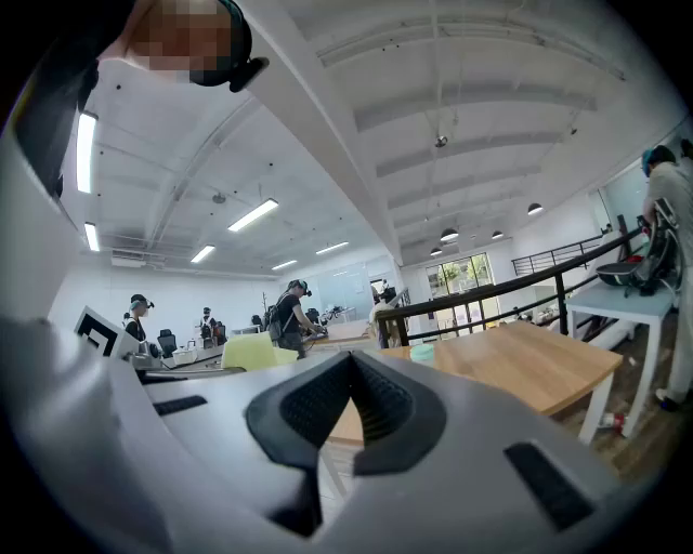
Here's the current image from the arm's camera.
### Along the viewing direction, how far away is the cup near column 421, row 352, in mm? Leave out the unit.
508

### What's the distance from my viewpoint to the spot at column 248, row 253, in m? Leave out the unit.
5.472

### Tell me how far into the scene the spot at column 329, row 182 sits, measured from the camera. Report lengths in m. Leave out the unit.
3.235

